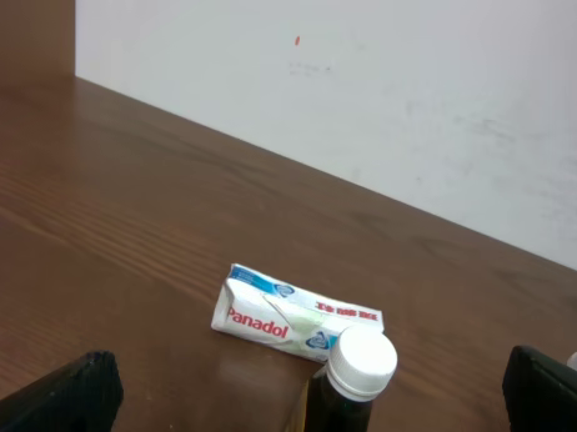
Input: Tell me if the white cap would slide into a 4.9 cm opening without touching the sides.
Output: Yes
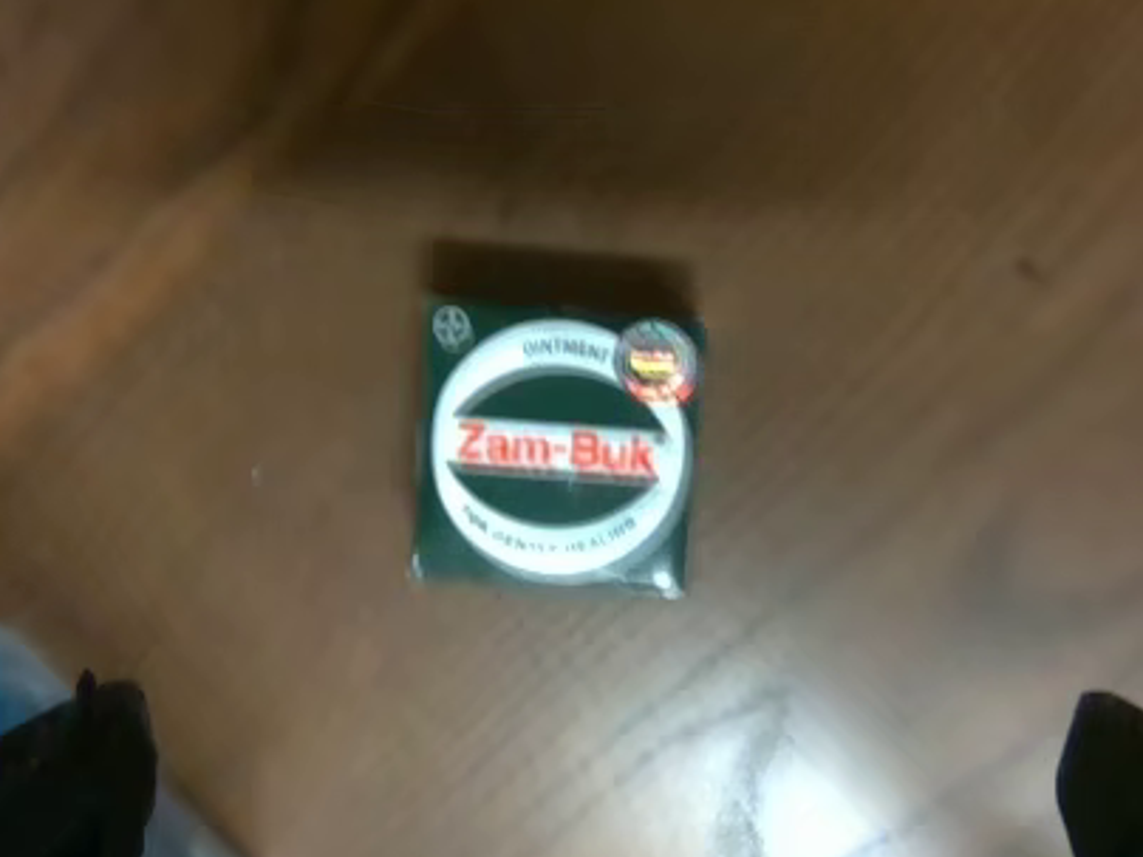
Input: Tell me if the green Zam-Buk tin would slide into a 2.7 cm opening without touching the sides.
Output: No
